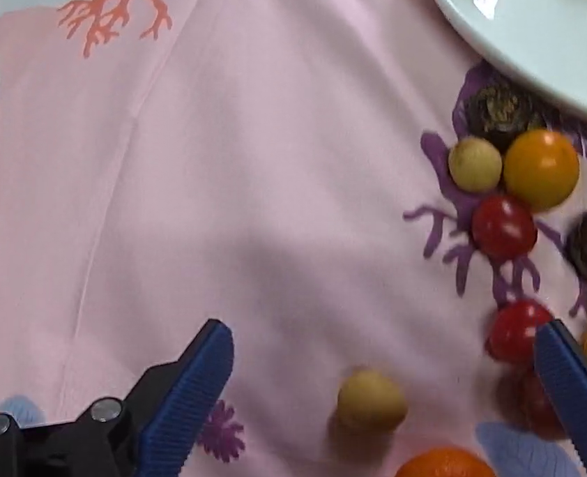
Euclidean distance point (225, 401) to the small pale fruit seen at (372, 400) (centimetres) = 6.5
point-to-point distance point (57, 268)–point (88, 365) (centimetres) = 5.1
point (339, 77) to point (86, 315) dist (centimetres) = 18.4
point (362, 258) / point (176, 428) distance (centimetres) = 13.0
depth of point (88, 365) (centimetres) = 18.5
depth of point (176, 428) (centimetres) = 8.5
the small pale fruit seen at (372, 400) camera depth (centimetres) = 15.9
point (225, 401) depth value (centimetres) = 17.9
